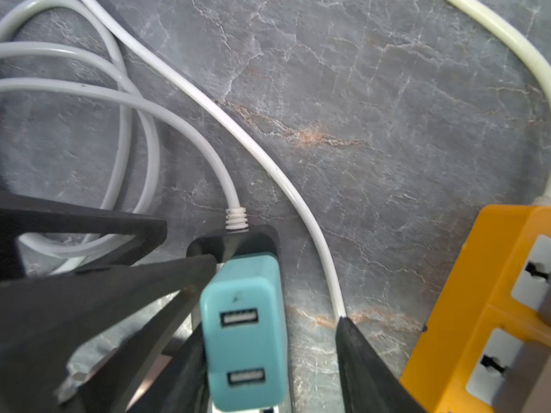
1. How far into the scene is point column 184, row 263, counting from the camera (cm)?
Its depth is about 10.1 centimeters.
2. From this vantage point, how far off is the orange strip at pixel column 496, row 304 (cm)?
Close to 11.9 centimeters.
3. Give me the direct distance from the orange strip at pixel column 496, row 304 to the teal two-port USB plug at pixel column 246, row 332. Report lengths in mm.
I get 128 millimeters.
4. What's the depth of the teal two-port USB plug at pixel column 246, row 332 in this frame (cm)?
About 7.7 centimeters from the camera.
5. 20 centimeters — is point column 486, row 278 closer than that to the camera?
yes
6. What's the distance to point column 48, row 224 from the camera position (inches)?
The depth is 3.8 inches.
